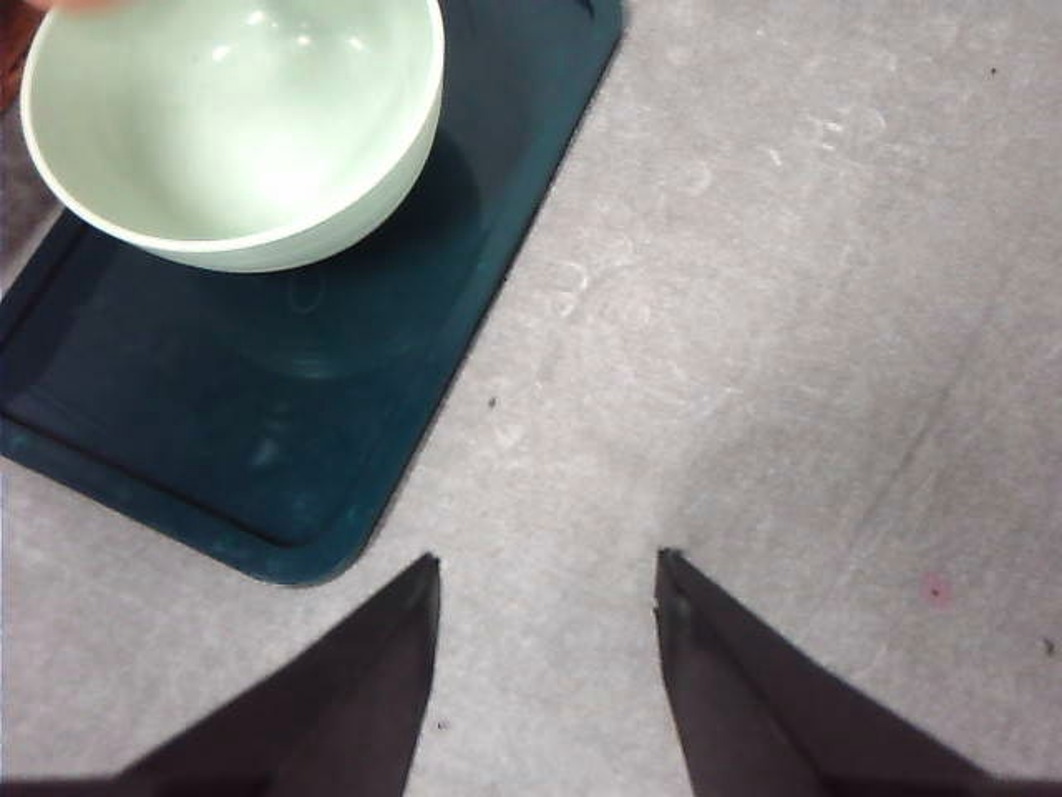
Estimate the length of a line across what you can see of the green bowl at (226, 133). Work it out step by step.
Real span ≈ 12.4 cm
Edges: (27, 136), (433, 136)
Span in pixels = 433 − 27 = 406 px
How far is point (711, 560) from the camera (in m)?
0.249
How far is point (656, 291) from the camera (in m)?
0.277
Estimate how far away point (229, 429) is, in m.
0.263
